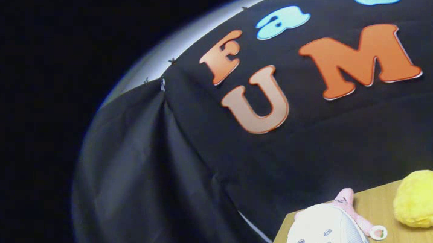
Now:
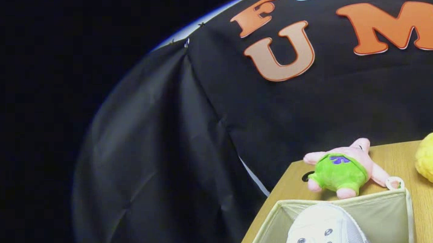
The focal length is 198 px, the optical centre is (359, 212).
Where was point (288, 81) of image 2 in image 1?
[270, 133]
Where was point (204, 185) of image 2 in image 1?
[209, 238]
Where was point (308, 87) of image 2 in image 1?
[288, 138]
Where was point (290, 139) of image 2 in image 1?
[282, 191]
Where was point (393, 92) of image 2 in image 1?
[367, 135]
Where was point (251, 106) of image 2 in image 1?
[240, 161]
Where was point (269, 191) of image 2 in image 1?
[271, 240]
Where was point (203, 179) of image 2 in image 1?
[208, 232]
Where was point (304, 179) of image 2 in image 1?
hidden
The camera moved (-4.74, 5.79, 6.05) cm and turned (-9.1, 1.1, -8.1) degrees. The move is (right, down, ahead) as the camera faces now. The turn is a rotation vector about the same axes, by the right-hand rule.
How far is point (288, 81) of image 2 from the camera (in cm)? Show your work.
Same point in image 1: (270, 133)
Lens distortion: too large to triangulate
Depth ≈ 56.0 cm
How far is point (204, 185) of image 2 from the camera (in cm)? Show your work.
Same point in image 1: (209, 238)
Lens distortion: too large to triangulate
Depth ≈ 67.2 cm
